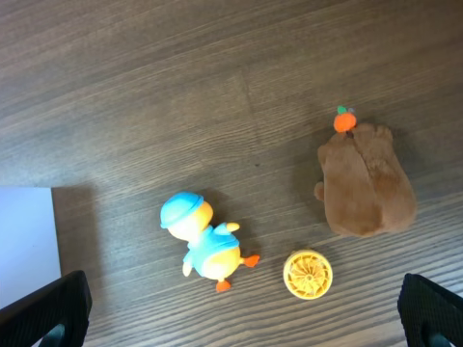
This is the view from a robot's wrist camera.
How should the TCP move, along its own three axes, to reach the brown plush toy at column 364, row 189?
101 millimetres right, 55 millimetres down, 171 millimetres forward
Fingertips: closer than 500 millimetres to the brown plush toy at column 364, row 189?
yes
